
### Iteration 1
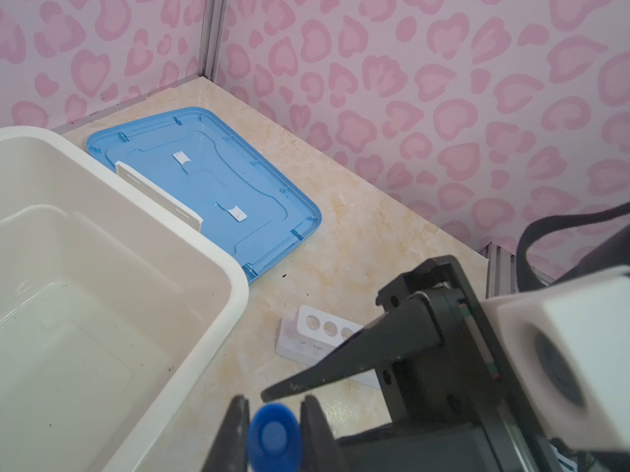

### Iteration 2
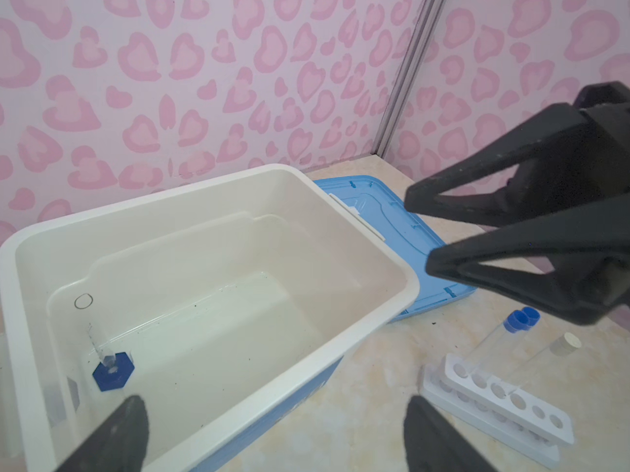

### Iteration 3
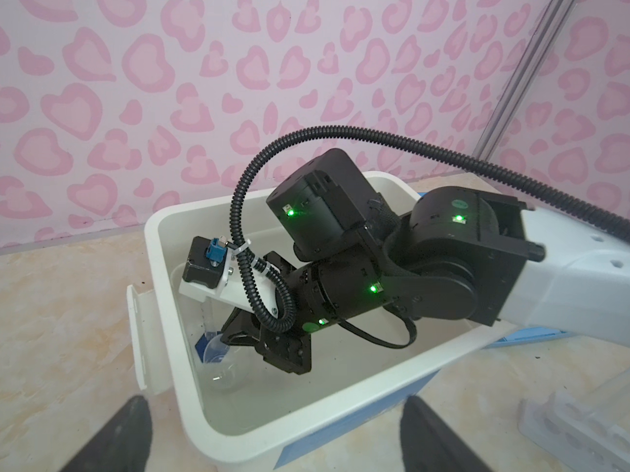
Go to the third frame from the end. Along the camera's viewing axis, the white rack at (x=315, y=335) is 369 mm out.
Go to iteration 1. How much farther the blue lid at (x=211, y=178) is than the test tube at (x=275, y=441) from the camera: 440 mm.
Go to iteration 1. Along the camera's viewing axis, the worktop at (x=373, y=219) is 624 mm out.
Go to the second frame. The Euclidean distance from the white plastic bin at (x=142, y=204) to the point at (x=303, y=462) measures 307 mm.
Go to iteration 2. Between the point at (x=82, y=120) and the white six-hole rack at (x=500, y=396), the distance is 647 mm.
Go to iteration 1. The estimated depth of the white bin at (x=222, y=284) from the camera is 235 mm.
